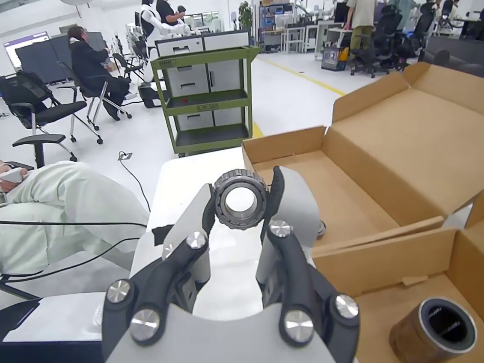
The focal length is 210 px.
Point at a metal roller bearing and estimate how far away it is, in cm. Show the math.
Location: (233, 179)
Opposite edges: (240, 169), (240, 229)
Size in pixels = 229 - 169 = 60 px
Actual size ≈ 3.7 cm
Distance = focal length * actual size / size in pixels = 210 * 3.7 / 60 = 12.9 cm
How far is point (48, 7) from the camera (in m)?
4.256
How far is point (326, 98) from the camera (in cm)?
239.7
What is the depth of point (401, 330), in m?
0.192
